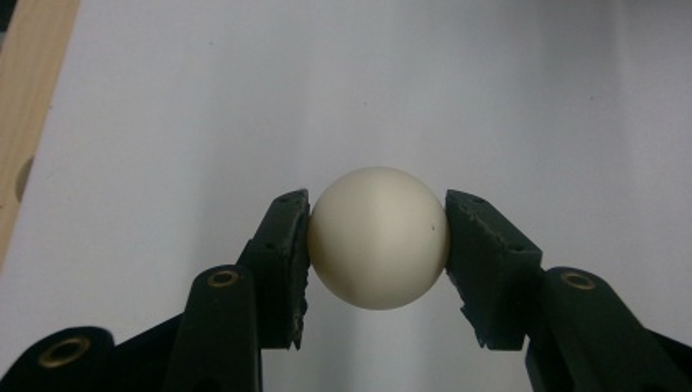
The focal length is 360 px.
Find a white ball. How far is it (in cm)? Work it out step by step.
Location: (377, 237)
Edges: (309, 237), (448, 237)
Size in the image = 448 − 309 = 139 px
Physical size ≈ 3.3 cm
Depth = focal length × physical size / size in the image = 360 × 3.3 / 139 = 8.5 cm
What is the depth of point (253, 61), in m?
0.258
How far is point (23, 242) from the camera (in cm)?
25.2
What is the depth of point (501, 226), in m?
0.071
